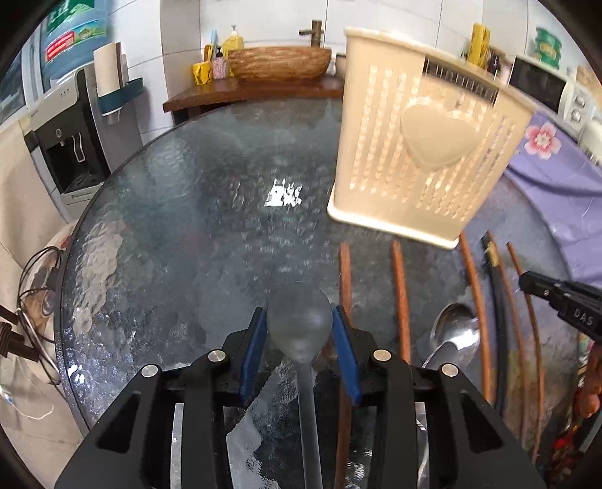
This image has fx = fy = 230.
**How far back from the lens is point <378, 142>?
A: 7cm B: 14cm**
B

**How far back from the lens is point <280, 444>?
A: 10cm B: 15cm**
A

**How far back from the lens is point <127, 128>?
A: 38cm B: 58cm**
B

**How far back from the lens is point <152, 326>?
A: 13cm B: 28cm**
A

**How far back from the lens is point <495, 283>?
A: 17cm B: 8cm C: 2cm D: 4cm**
A

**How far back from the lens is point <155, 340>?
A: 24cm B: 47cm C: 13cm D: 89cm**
C

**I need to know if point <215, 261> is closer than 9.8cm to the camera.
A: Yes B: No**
B

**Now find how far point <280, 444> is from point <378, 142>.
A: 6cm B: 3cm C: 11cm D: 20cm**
D

